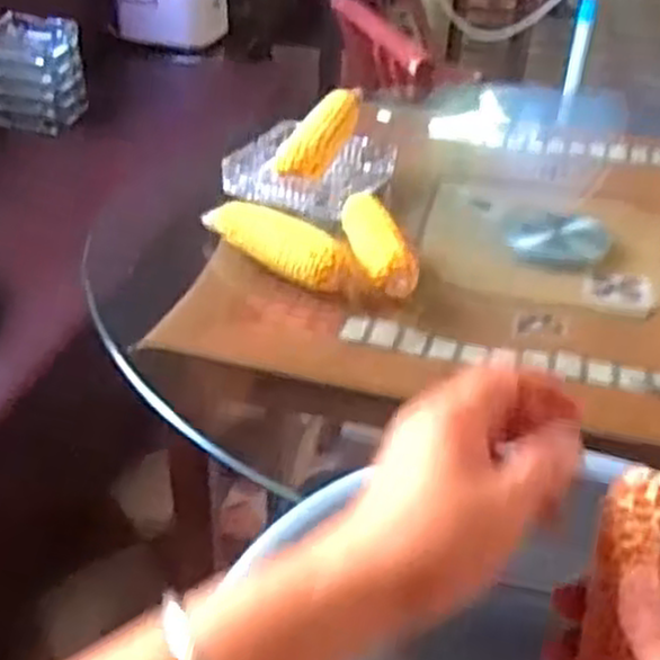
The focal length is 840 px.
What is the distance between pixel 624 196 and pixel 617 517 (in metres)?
0.73

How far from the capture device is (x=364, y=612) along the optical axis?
0.963 feet

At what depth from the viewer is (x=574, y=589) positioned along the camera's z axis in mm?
345

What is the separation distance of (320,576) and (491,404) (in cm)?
9.8

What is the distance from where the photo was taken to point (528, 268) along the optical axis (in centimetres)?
84.5

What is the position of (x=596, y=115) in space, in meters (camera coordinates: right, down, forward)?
(0.839, -0.672, 2.692)

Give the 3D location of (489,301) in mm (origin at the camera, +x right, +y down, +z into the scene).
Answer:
(149, -26, 791)

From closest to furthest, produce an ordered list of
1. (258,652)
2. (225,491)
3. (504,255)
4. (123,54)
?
1. (258,652)
2. (225,491)
3. (504,255)
4. (123,54)

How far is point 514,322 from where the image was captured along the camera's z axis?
764 mm

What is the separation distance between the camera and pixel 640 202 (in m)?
0.98

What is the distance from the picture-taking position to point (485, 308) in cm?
78.1

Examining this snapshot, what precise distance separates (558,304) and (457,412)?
491mm

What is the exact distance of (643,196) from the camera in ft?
3.25

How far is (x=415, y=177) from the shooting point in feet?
3.16

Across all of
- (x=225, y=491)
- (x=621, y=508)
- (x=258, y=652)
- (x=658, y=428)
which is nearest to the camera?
(x=258, y=652)

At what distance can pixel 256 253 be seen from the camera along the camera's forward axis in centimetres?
76.7

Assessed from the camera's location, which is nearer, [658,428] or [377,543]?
[377,543]

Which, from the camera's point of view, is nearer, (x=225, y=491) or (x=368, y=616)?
(x=368, y=616)

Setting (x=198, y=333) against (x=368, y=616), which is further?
(x=198, y=333)

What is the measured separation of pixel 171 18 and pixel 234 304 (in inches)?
56.07

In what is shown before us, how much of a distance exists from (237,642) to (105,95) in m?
1.92

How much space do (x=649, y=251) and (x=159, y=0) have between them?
4.701 feet

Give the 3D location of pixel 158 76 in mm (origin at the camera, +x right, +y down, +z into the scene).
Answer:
(-416, -610, 2036)
